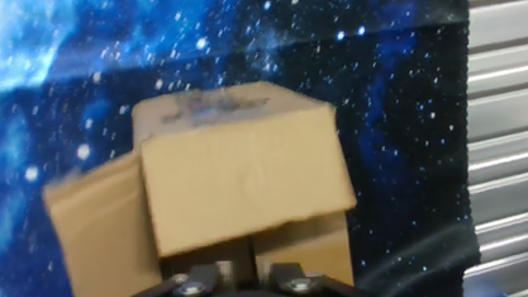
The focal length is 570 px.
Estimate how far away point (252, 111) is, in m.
0.338
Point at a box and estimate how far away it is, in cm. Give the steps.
Pixel: (226, 189)
Edges: (47, 211), (349, 178)
Size in the image = sqrt((349 - 47)^2 + (211 - 178)^2) = 304 px
Actual size: about 15.5 cm
Distance from the camera = focal length * actual size / size in the image = 570 * 15.5 / 304 = 29.1 cm
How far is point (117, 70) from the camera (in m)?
0.420
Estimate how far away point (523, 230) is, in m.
0.542
